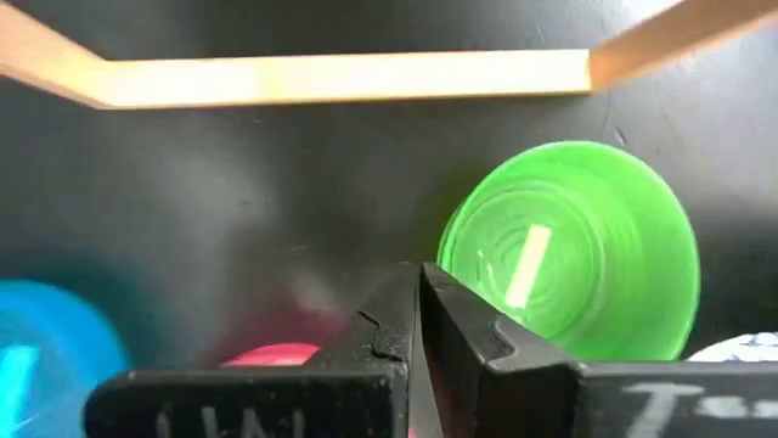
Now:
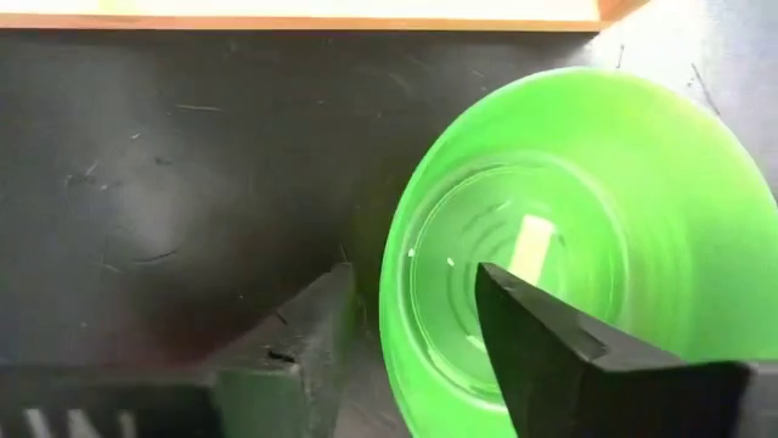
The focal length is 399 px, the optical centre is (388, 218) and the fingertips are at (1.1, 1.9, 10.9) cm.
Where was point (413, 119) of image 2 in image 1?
[460, 156]
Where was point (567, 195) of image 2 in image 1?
[563, 214]
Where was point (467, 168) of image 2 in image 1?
[498, 190]
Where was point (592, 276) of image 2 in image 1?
[578, 266]
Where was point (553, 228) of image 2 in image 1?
[552, 232]
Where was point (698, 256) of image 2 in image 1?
[647, 255]
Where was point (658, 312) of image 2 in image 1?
[622, 290]
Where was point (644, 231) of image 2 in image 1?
[615, 235]
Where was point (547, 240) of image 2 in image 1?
[547, 240]
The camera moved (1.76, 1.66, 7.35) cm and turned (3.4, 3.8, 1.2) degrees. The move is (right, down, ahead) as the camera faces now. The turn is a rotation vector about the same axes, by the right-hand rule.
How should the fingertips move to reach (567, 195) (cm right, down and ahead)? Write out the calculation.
Same point in image 1: (563, 214)
Lens distortion: small
Without the rotation = (563, 214) rotated by (-3.4, -3.8, -1.2) degrees = (533, 234)
Parallax in y = 234 - 195 = 39 px
Pixels from centre = 234 - 218 = 16 px
Depth = (focal length * move down - pixels from centre * move ahead) / parallax = (399 * 1.66 - 16 * 7.35) / 39 = (662.34 - 117.6) / 39 = 544.74 / 39 = 14.0 cm
Right of the camera = (x - centre x) * depth / focal length = (567 - 388) * 14.0 / 399 = 6.3 cm
Down from the camera = (y - centre y) * depth / focal length = (195 - 218) * 14.0 / 399 = -0.8 cm
From the fingertips = (right, down, depth) - fingertips = (6.3, -0.8, 14.0) - (1.1, 1.9, 10.9) = (5.2, -2.7, 3.1) cm
If I closed now, would that point be between the fingertips? no
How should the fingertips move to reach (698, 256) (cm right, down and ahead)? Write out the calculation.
Same point in image 1: (647, 255)
Lens distortion: small
Without the rotation = (647, 255) rotated by (-3.4, -3.8, -1.2) degrees = (613, 272)
Parallax in x = 613 - 698 = -85 px
Pixels from centre = 613 - 388 = 225 px
Depth = (focal length * move right - pixels from centre * move ahead) / parallax = (399 * 1.76 - 225 * 7.35) / (-85) = (702.24 - 1653.75) / (-85) = -951.51 / (-85) = 11.2 cm
Right of the camera = (x - centre x) * depth / focal length = (698 - 388) * 11.2 / 399 = 8.7 cm
Down from the camera = (y - centre y) * depth / focal length = (256 - 218) * 11.2 / 399 = 1.1 cm
From the fingertips = (right, down, depth) - fingertips = (8.7, 1.1, 11.2) - (1.1, 1.9, 10.9) = (7.6, -0.8, 0.3) cm
If I closed now, would that point be between the fingertips? no
